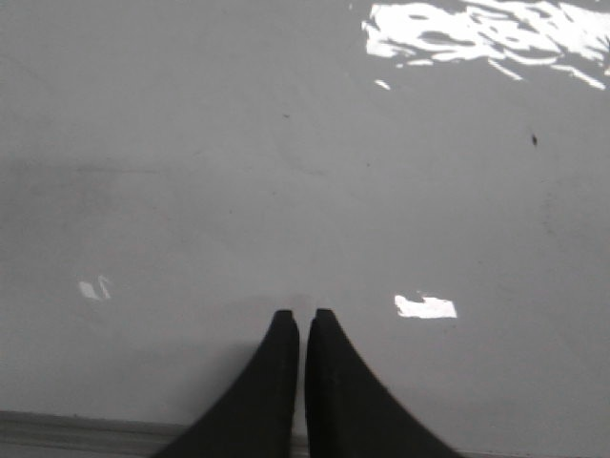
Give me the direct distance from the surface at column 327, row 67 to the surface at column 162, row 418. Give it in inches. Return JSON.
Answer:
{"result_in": 4.6}
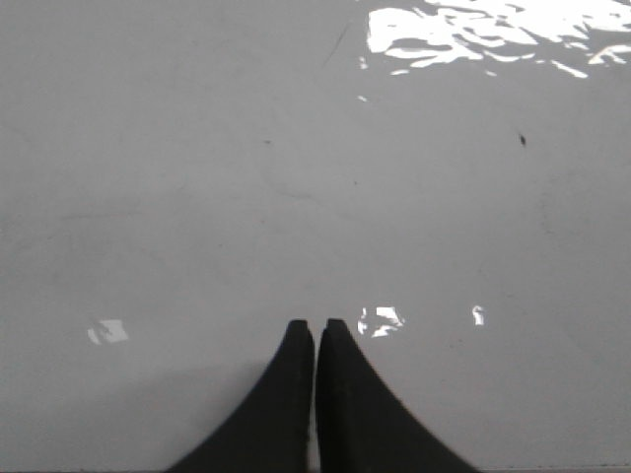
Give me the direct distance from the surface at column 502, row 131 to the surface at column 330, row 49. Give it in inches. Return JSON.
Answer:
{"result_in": 2.3}
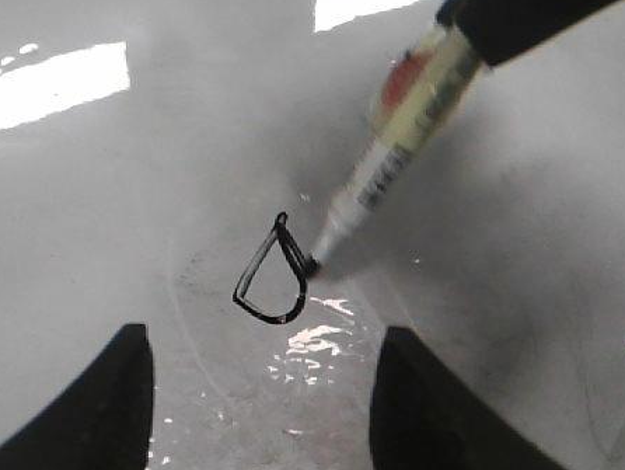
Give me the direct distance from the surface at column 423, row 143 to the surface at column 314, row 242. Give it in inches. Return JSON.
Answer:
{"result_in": 2.2}
